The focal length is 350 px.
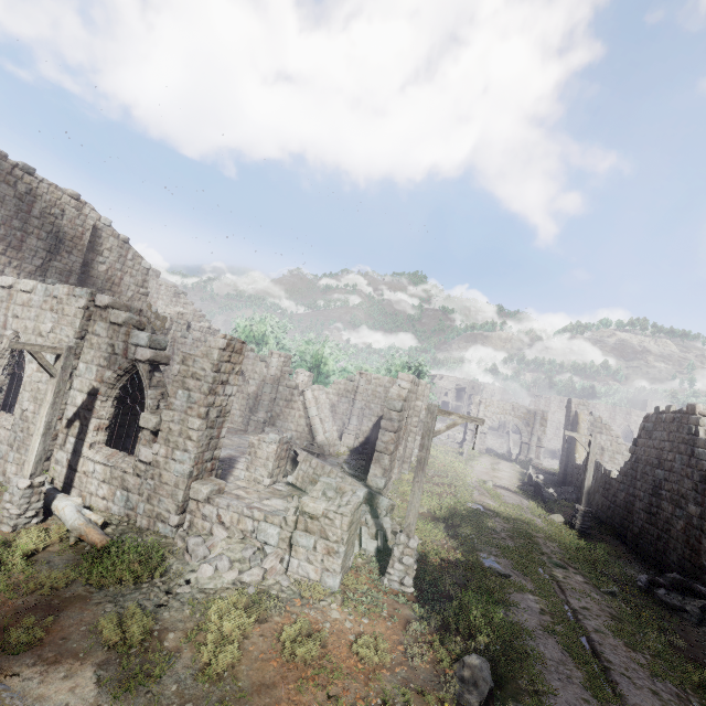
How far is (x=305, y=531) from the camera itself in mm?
8703

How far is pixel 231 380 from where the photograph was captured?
427 inches

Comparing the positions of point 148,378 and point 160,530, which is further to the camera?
point 148,378

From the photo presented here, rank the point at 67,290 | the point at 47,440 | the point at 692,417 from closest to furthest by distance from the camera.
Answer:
the point at 47,440 → the point at 67,290 → the point at 692,417

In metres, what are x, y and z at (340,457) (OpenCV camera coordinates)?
(-0.83, 6.78, 22.97)

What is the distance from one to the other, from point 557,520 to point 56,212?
30.9 metres

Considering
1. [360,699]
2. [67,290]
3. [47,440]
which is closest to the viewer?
[360,699]

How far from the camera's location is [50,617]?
19.9ft

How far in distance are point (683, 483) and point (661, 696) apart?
391 inches

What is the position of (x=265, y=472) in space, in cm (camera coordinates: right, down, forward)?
(-359, 491, 1447)

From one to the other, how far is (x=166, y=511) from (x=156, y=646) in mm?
4306

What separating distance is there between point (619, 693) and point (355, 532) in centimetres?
604

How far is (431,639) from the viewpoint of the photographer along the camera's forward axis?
7.40 metres

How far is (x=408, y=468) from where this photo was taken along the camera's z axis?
22.2 metres

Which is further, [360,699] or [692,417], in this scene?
[692,417]

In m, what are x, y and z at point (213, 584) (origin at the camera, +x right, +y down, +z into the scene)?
(-3.08, 5.10, 7.80)

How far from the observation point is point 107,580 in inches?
282

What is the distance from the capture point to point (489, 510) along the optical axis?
1736 centimetres

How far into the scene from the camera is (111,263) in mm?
22688

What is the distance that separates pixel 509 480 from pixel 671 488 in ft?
39.4

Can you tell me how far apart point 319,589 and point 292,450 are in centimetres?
839

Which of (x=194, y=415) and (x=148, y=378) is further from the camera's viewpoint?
(x=148, y=378)

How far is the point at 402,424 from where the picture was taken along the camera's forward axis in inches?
684
